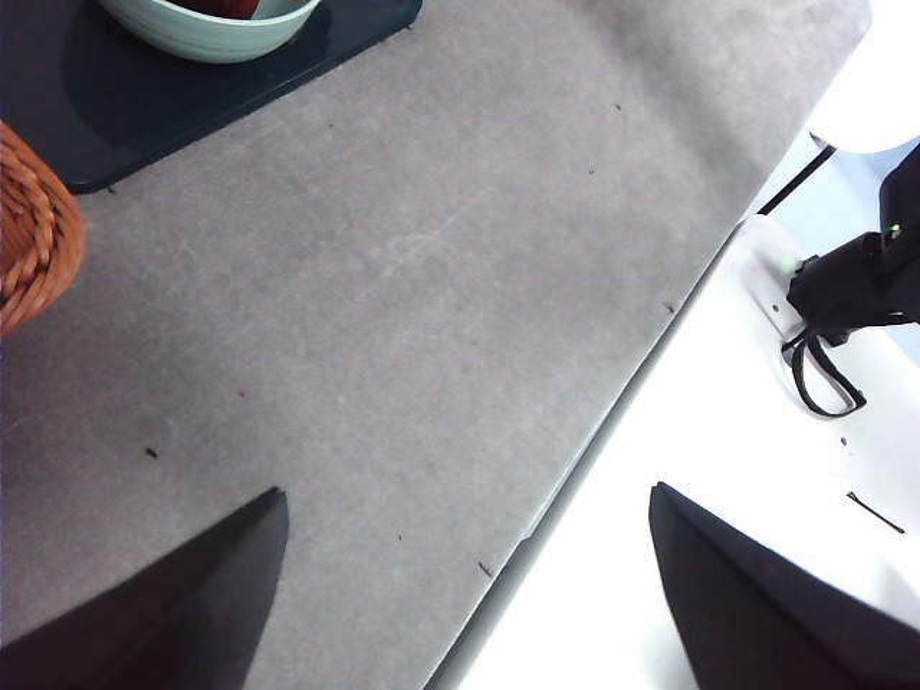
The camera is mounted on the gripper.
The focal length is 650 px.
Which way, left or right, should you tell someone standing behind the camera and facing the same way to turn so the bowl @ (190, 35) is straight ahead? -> left
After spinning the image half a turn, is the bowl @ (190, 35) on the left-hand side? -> no
